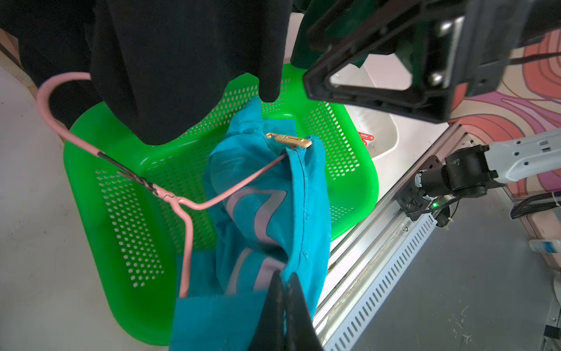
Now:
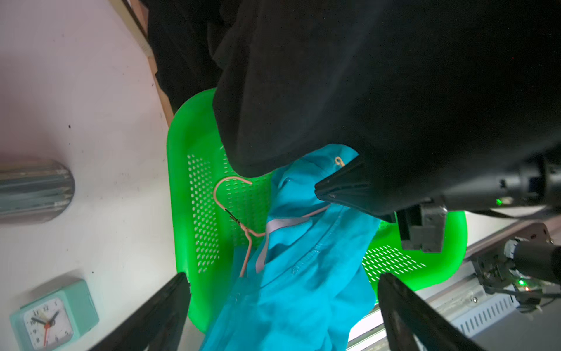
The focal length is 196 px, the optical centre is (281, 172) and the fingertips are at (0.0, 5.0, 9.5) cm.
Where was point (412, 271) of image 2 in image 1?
[343, 215]
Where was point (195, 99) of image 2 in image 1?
[91, 112]
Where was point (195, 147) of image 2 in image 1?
[104, 163]
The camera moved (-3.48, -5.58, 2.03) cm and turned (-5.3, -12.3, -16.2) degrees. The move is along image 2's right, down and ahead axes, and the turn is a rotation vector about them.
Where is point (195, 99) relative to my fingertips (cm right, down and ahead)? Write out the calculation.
In image 1: (91, 112)
Lens distortion: small
Without the rotation = (91, 112) rotated by (5.3, 12.3, 16.2) degrees = (176, 62)
Parallax in y = 62 - 99 = -37 px
Pixels from centre = 62 - 172 = -110 px
Depth = (focal length · move down - pixels from centre · move ahead) / parallax = (196 · (-5.58) - (-110) · 2.03) / (-37) = (-1093.68 - (-223.3)) / (-37) = -870.38 / (-37) = 23.5 cm
Right of the camera ≈ -10.3 cm
Down from the camera ≈ -8.1 cm
Offset = (right, down, depth) - fingertips = (-10.3, -8.1, 23.5) - (0.0, 5.0, 9.5) = (-10.3, -13.1, 14.0) cm
Between the fingers? no
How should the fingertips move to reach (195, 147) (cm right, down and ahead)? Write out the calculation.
In image 1: (104, 163)
Lens distortion: small
Without the rotation = (104, 163) rotated by (5.3, 12.3, 16.2) degrees = (176, 110)
Parallax in y = 110 - 147 = -37 px
Pixels from centre = 110 - 172 = -62 px
Depth = (focal length · move down - pixels from centre · move ahead) / parallax = (196 · (-5.58) - (-62) · 2.03) / (-37) = (-1093.68 - (-125.86)) / (-37) = -967.82 / (-37) = 26.2 cm
Right of the camera ≈ -11.5 cm
Down from the camera ≈ -3.1 cm
Offset = (right, down, depth) - fingertips = (-11.5, -3.1, 26.2) - (0.0, 5.0, 9.5) = (-11.5, -8.1, 16.7) cm
Between the fingers? no
